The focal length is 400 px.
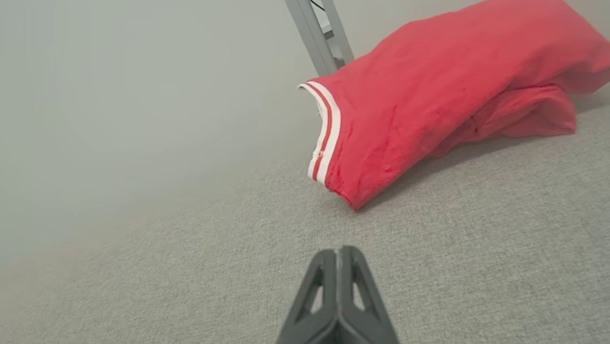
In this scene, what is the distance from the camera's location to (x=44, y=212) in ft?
2.99

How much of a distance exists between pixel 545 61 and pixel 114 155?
78.3 centimetres

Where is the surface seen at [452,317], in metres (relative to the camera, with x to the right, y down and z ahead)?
(0.069, 0.068, 0.175)

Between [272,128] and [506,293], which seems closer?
[506,293]

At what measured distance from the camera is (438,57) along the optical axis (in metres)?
0.31

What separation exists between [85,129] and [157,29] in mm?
254

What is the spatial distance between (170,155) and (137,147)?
0.06m

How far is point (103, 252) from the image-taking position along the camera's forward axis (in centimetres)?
44.8

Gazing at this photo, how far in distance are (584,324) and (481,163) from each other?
13.4 centimetres

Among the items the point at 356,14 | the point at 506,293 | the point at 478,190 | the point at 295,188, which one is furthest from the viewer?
the point at 356,14

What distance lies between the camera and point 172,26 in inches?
27.86

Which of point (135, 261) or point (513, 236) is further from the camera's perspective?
point (135, 261)

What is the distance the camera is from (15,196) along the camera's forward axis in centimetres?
90.0

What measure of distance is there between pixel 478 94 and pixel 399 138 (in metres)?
0.06

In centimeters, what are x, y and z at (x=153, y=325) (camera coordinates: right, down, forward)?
(-11.0, 11.1, 28.1)

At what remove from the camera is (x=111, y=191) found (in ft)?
2.84

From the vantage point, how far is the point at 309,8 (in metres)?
0.69

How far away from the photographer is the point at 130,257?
400mm

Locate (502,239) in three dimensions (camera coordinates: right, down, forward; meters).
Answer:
(0.103, 0.035, 0.198)

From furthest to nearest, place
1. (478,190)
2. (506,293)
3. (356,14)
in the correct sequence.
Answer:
(356,14)
(478,190)
(506,293)

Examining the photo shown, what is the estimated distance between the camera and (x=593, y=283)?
0.510 ft

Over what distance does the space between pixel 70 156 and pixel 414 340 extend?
85.0 centimetres

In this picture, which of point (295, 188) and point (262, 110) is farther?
point (262, 110)
